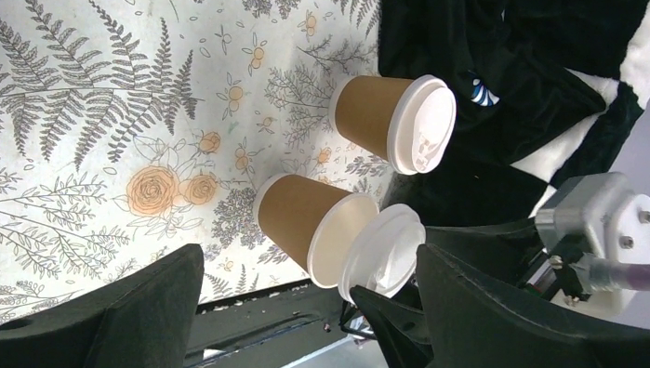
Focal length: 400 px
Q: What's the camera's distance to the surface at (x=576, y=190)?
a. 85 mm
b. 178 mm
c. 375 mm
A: b
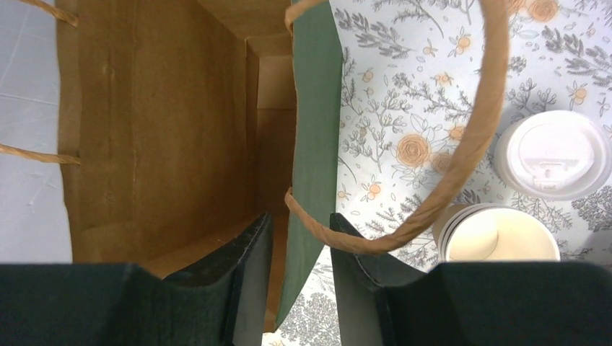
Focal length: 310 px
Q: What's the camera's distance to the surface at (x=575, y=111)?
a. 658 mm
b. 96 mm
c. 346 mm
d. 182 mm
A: c
